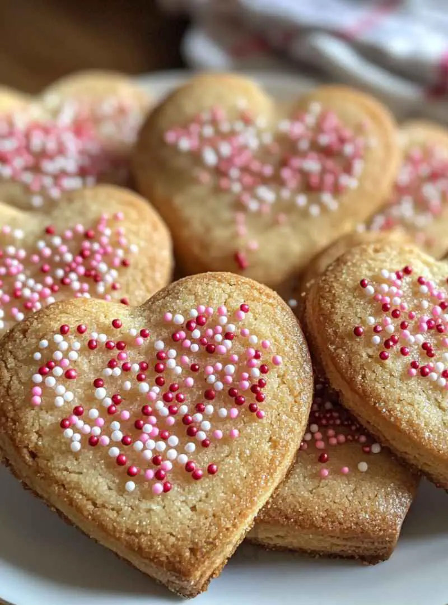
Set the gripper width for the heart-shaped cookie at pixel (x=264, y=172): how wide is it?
about 6 cm
